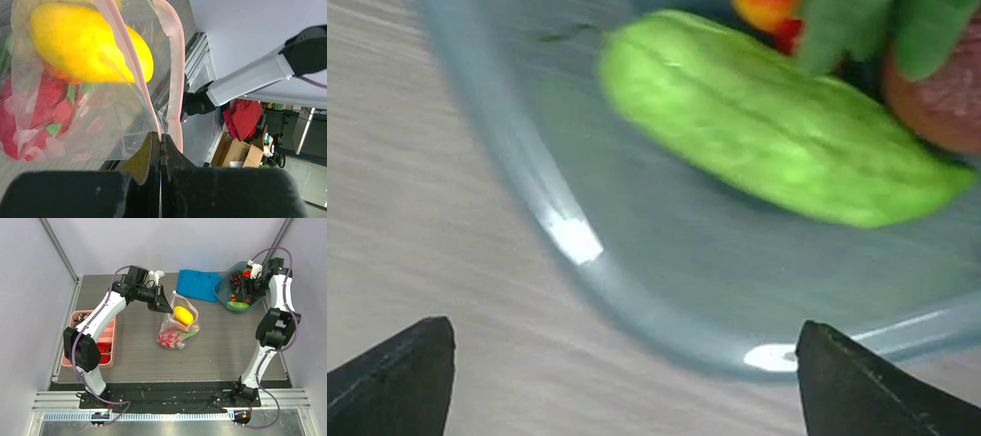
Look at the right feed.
Prompt: my fingertips and the teal bowl at pixel (650, 307), less than 7 centimetres apart?
A) Yes
B) No
Response: B) No

Prompt: aim check on the green gourd at pixel (778, 126), tolerance 3 centimetres
A) Yes
B) No
Response: B) No

Prompt: If the hand keeps moving straight where it points, how far until the fingertips are level with the green gourd at pixel (778, 126)?
A) 9.2 centimetres
B) 17.8 centimetres
Response: A) 9.2 centimetres

